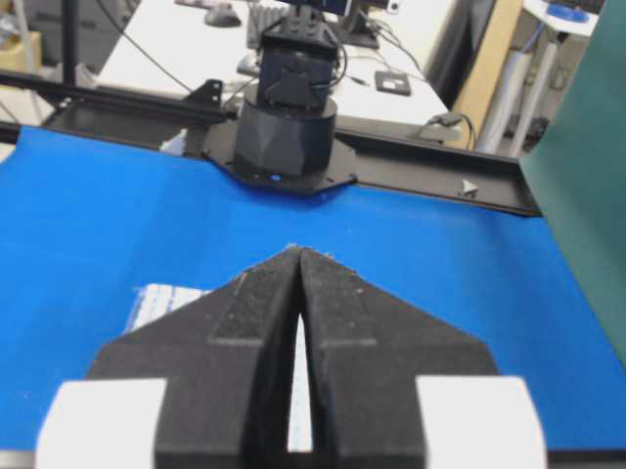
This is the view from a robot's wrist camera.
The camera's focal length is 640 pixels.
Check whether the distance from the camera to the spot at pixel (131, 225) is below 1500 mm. yes
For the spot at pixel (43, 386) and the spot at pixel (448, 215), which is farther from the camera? spot at pixel (448, 215)
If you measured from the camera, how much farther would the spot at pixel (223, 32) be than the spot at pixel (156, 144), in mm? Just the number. 564
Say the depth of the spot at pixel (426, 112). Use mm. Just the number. 1231
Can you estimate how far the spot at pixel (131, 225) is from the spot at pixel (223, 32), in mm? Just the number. 881
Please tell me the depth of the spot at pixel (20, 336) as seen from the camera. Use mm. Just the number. 518
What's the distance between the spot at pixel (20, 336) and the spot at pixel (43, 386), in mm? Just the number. 62
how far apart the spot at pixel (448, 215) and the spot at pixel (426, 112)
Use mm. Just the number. 438
